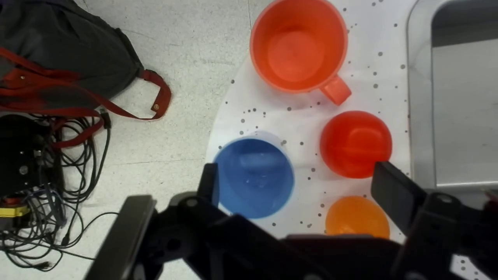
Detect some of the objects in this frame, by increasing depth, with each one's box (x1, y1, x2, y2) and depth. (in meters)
red plastic bowl: [320, 111, 392, 178], 0.178 m
orange ball: [326, 196, 390, 239], 0.192 m
orange mug: [250, 0, 351, 105], 0.206 m
blue cup: [214, 131, 295, 219], 0.227 m
gray metal tray: [407, 0, 498, 208], 0.246 m
black backpack: [0, 0, 171, 120], 0.551 m

